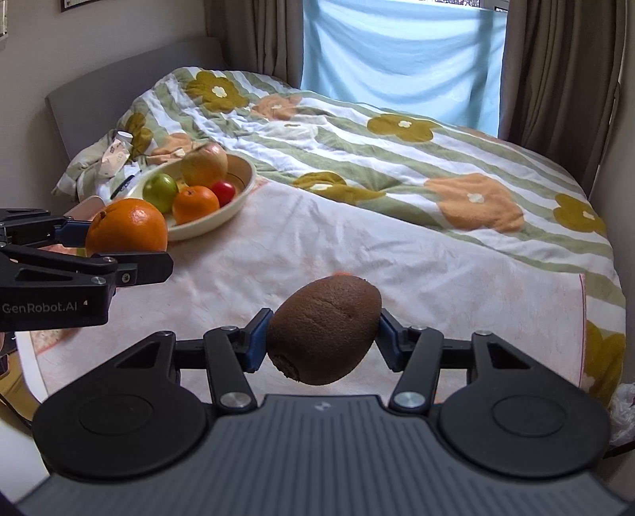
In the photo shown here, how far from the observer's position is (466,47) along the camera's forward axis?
1060 mm

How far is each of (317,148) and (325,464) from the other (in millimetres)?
971

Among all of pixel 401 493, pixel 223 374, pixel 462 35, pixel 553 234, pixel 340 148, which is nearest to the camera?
pixel 401 493

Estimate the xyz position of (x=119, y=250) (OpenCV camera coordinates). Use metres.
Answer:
(-0.114, 0.003, 0.139)

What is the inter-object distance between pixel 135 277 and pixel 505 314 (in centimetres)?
30.2

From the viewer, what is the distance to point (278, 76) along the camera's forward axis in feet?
5.059

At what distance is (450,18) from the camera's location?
3.273 feet

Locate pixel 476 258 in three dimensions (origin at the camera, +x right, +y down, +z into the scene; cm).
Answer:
(17.5, 1.5, 30.1)

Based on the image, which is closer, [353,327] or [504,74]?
[353,327]

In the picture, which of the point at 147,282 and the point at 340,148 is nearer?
the point at 147,282

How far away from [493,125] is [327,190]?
1.131 meters

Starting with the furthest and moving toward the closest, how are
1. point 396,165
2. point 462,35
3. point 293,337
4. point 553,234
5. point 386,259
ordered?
point 462,35 → point 396,165 → point 553,234 → point 386,259 → point 293,337

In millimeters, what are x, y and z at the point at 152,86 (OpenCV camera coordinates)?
(-851, -801, 1152)

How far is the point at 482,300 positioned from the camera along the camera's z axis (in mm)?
259

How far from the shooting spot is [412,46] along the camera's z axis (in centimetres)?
119.3

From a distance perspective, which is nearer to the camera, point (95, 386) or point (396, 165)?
point (95, 386)

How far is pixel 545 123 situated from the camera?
3.127ft

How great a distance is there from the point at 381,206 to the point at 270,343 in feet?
1.931

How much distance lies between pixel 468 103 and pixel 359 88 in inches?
23.67

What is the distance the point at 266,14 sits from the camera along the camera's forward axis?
4.031 ft

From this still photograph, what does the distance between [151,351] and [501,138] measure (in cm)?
153.5

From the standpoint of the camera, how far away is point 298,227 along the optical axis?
345mm

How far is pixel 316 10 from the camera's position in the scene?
1.267m
